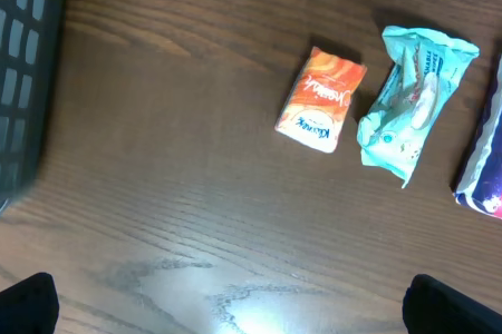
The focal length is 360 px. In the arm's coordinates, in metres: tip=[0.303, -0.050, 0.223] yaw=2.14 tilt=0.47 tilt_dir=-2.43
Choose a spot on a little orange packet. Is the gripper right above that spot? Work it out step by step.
Little orange packet: pixel (311, 119)
Going straight down, the gripper lands at: (246, 206)
Error right in the picture ≈ 0.052 m
Error up in the picture ≈ 0.072 m
Picture right, in the arm's axes = (cos(yaw), sin(yaw)) = (cos(2.14), sin(2.14)) = (-0.539, 0.842)
Picture up, in the arm's axes = (-sin(yaw), cos(yaw)) = (-0.842, -0.539)
Move = error right × picture right + error up × picture up = 0.052 × (-0.539, 0.842) + 0.072 × (-0.842, -0.539) = (-0.089, 0.005) m
Goal = tip + move = (0.303, -0.050) + (-0.089, 0.005) = (0.214, -0.045) m
Distance to move = √((-0.089)² + 0.005²) = 0.089 m
Lined up (within 0.02 m)? 0.089 ≥ 0.02, so no
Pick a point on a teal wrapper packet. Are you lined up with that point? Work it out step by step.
Teal wrapper packet: pixel (433, 58)
Going straight down, the gripper lands at: (246, 206)
Error right in the picture ≈ 0.141 m
Error up in the picture ≈ 0.117 m
Picture right, in the arm's axes = (cos(yaw), sin(yaw)) = (cos(2.14), sin(2.14)) = (-0.539, 0.842)
Picture up, in the arm's axes = (-sin(yaw), cos(yaw)) = (-0.842, -0.539)
Move = error right × picture right + error up × picture up = 0.141 × (-0.539, 0.842) + 0.117 × (-0.842, -0.539) = (-0.175, 0.056) m
Goal = tip + move = (0.303, -0.050) + (-0.175, 0.056) = (0.128, 0.006) m
Distance to move = √((-0.175)² + 0.056²) = 0.184 m
Lined up (within 0.02 m)? 0.184 ≥ 0.02, so no
